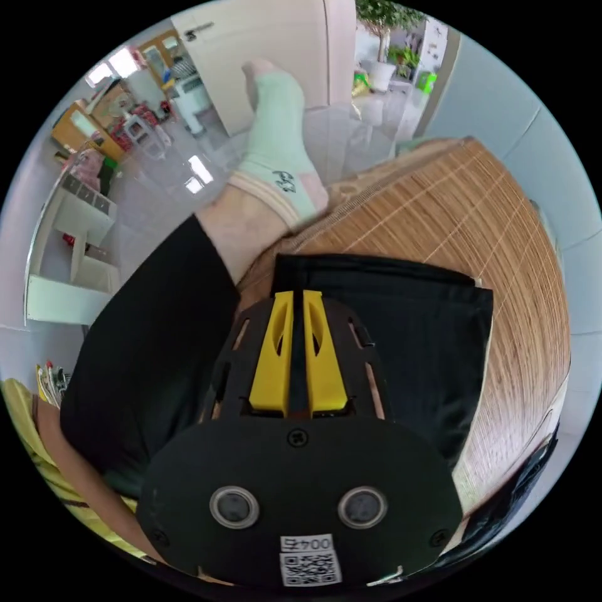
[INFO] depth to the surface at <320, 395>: 6.3 cm
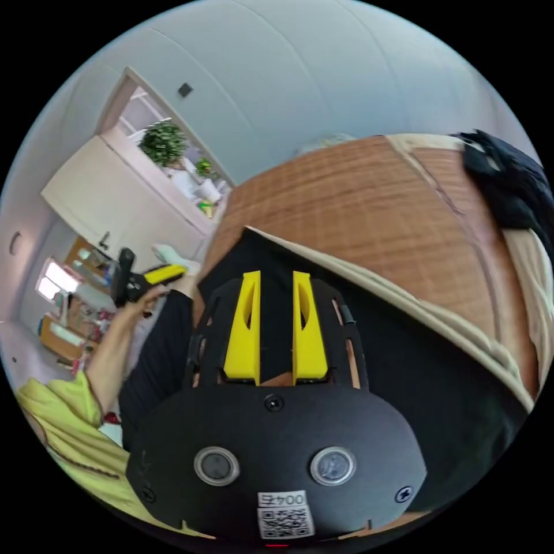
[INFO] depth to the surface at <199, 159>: 223.0 cm
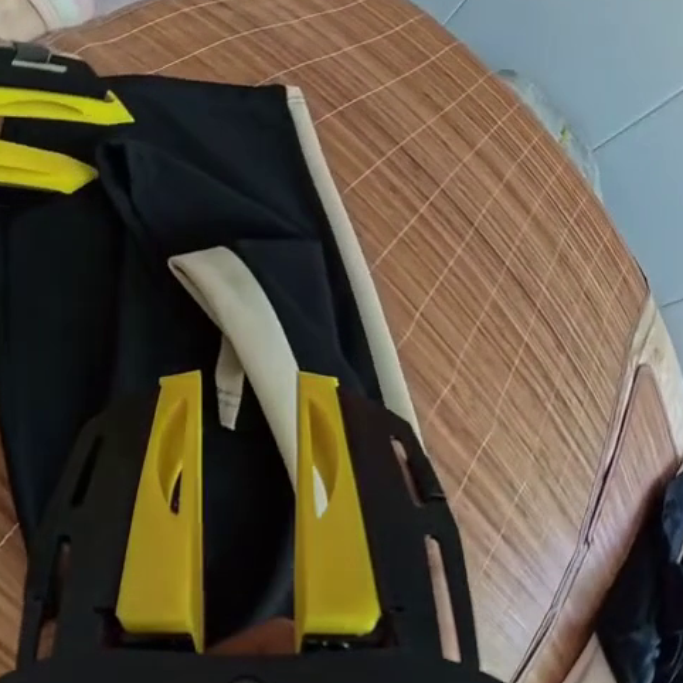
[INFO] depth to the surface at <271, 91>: 32.3 cm
